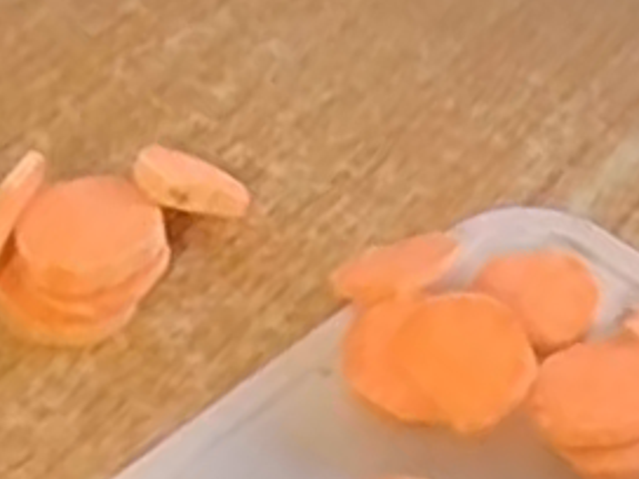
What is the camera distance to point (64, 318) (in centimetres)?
31.9

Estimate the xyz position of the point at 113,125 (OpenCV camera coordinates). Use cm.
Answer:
(-5.4, -3.0, 37.1)

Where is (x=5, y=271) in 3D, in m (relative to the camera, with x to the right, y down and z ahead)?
(-0.071, 0.008, 0.321)

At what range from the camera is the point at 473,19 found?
1.318ft

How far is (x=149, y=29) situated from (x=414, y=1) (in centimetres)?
7.7

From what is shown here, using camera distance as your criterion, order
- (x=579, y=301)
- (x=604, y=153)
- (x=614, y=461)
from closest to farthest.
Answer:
(x=614, y=461), (x=579, y=301), (x=604, y=153)

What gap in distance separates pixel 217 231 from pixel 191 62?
6.3cm

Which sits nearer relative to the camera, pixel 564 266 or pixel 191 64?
pixel 564 266

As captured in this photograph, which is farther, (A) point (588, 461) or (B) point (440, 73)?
(B) point (440, 73)

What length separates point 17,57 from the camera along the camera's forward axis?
1.275 ft

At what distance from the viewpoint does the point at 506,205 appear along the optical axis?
34.9cm

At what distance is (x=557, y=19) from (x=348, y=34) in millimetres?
62

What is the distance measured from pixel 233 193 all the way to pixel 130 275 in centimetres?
3.7

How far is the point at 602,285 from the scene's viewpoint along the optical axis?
1.048 feet

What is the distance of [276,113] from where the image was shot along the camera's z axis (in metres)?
0.374

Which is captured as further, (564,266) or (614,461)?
(564,266)

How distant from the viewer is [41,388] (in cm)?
31.4

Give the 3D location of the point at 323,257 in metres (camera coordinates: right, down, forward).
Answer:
(0.001, 0.004, 0.339)

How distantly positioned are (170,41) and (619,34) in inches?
5.08

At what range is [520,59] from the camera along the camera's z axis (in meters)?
0.390

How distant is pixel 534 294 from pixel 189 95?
11.8cm

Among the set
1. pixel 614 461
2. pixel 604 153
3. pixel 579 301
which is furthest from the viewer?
pixel 604 153

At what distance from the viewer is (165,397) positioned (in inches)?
12.27
